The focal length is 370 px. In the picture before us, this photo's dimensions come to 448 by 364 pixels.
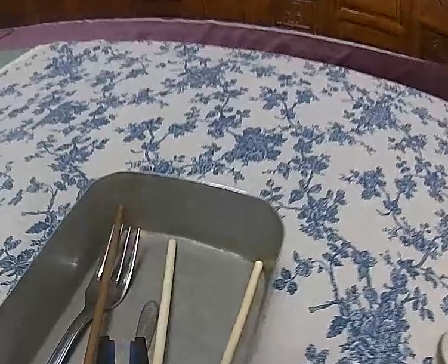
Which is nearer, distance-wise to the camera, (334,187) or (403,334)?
(403,334)

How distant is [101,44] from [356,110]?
0.437 metres

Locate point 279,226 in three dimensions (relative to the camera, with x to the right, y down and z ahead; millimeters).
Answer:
(31, 23, 204)

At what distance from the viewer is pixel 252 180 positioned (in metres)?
0.315

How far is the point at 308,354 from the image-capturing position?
0.647ft

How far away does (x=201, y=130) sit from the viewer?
14.77 inches

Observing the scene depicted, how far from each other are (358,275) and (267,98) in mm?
256

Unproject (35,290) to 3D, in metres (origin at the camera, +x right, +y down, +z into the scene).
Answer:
(-0.101, 0.058, 0.174)

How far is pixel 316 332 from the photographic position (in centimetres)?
20.9

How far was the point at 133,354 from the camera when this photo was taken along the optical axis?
0.332 feet

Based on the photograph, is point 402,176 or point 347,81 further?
point 347,81

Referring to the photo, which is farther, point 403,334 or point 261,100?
point 261,100

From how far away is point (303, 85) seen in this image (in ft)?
1.570

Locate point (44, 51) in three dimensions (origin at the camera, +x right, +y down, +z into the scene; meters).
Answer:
(-0.317, -0.263, 0.608)

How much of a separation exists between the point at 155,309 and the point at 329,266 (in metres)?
0.125

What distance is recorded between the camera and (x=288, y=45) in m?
0.947

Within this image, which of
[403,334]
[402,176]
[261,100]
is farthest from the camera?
[261,100]

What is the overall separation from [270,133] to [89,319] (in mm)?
257

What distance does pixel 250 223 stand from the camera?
0.224 m

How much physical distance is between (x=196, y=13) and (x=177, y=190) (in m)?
1.095

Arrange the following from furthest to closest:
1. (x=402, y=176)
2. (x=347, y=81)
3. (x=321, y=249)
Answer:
(x=347, y=81) → (x=402, y=176) → (x=321, y=249)

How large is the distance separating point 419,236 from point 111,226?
248mm

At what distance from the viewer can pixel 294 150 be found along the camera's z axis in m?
0.355
